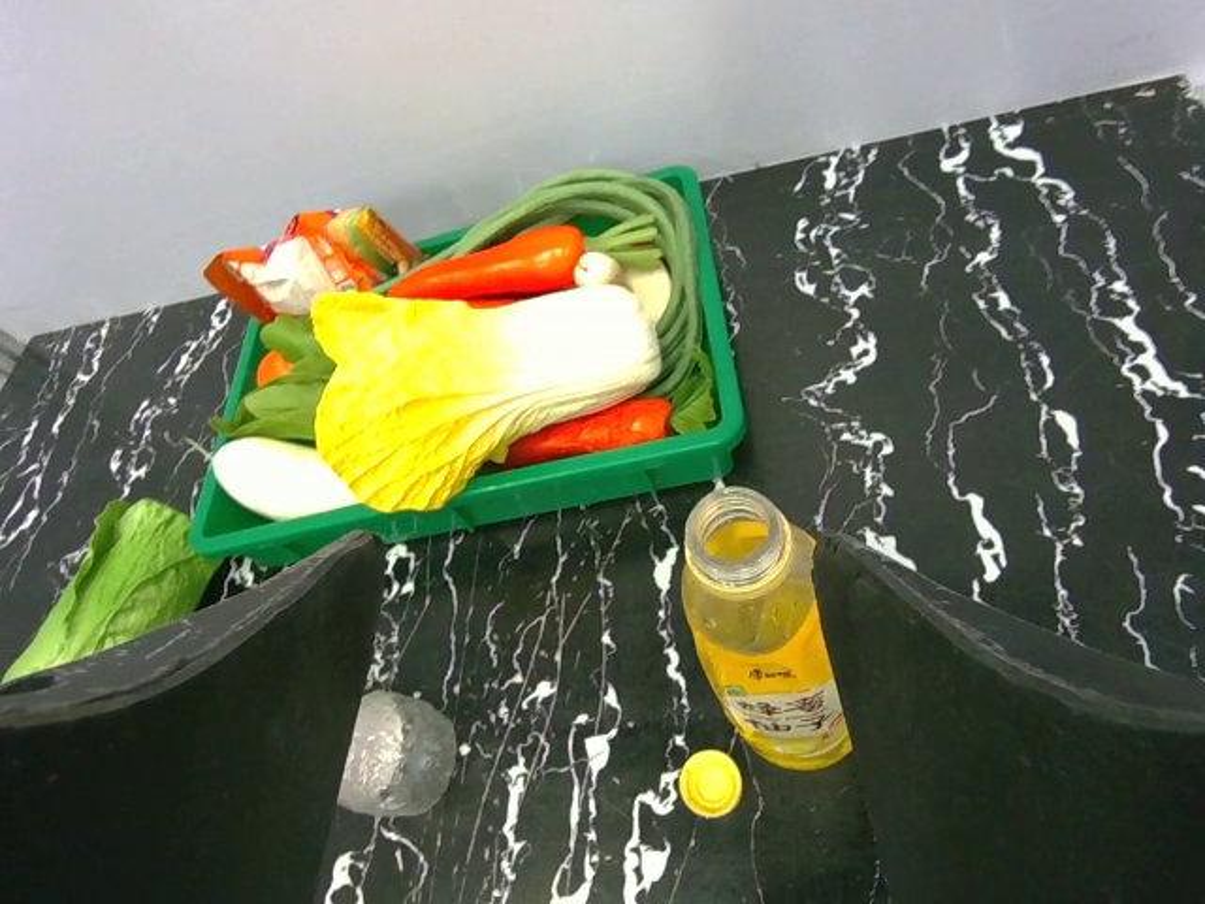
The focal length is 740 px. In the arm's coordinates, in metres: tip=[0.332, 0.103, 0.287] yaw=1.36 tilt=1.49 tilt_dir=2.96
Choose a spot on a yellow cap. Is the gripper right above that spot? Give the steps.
Yellow cap: pixel (708, 782)
Where the gripper would land: (784, 799)
Gap right in the picture ≈ -0.036 m
Gap up in the picture ≈ 0.009 m
Picture right, in the arm's axes = (cos(yaw), sin(yaw)) = (cos(1.36), sin(1.36)) = (0.209, 0.978)
Picture up, in the arm's axes = (-sin(yaw), cos(yaw)) = (-0.978, 0.209)
Move = gap right * picture right + gap up * picture up = -0.036 * (0.209, 0.978) + 0.009 * (-0.978, 0.209) = (-0.016, -0.033) m
Target = tip + move = (0.332, 0.103) + (-0.016, -0.033) = (0.316, 0.070) m
Distance to move = sqrt((-0.016)^2 + (-0.033)^2) = 0.037 m
Lined up (within 0.02 m)? 0.037 >= 0.02, so no
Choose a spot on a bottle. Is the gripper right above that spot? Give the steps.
Bottle: pixel (400, 763)
Where the gripper would land: (784, 799)
Gap right in the picture ≈ -0.181 m
Gap up in the picture ≈ 0.018 m
Picture right, in the arm's axes = (cos(yaw), sin(yaw)) = (cos(1.36), sin(1.36)) = (0.209, 0.978)
Picture up, in the arm's axes = (-sin(yaw), cos(yaw)) = (-0.978, 0.209)
Move = gap right * picture right + gap up * picture up = -0.181 * (0.209, 0.978) + 0.018 * (-0.978, 0.209) = (-0.055, -0.173) m
Target = tip + move = (0.332, 0.103) + (-0.055, -0.173) = (0.277, -0.070) m
Distance to move = sqrt((-0.055)^2 + (-0.173)^2) = 0.182 m
Lined up (within 0.02 m)? 0.182 >= 0.02, so no
